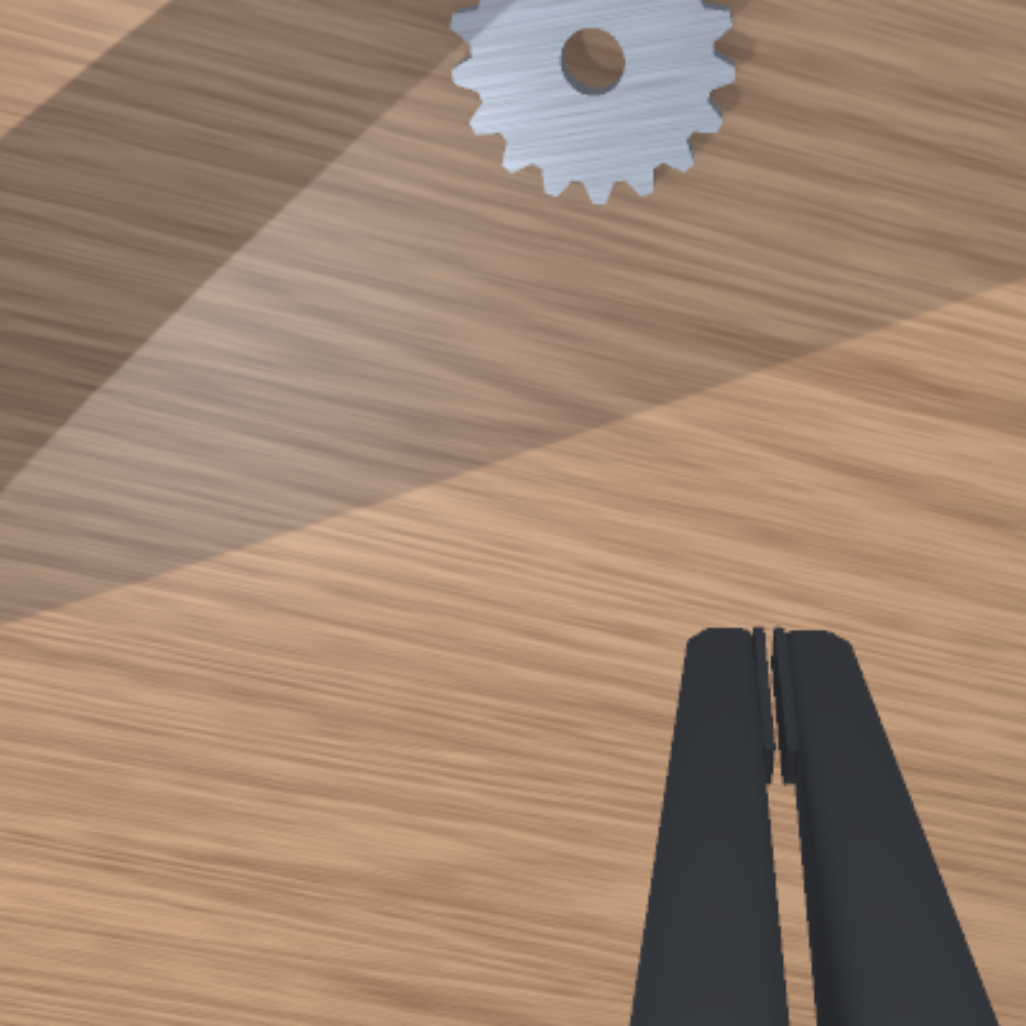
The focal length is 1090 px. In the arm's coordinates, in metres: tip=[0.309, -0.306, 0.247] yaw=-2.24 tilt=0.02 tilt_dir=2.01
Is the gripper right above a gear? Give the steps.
Gear: at (616, 1)
Where the gripper would land: (731, 173)
Offset right in the picture ≈ -0.026 m
Offset up in the picture ≈ 0.036 m
Picture right, in the arm's axes = (cos(yaw), sin(yaw)) = (cos(-2.24), sin(-2.24)) = (-0.620, -0.784)
Picture up, in the arm's axes = (-sin(yaw), cos(yaw)) = (0.784, -0.620)
Move = offset right · picture right + offset up · picture up = -0.026 · (-0.620, -0.784) + 0.036 · (0.784, -0.620) = (0.044, -0.002) m
Target = tip + move = (0.309, -0.306) + (0.044, -0.002) = (0.353, -0.308) m
Distance to move = √(0.044² + (-0.002)²) = 0.044 m
Lined up (within 0.02 m)? 0.044 ≥ 0.02, so no
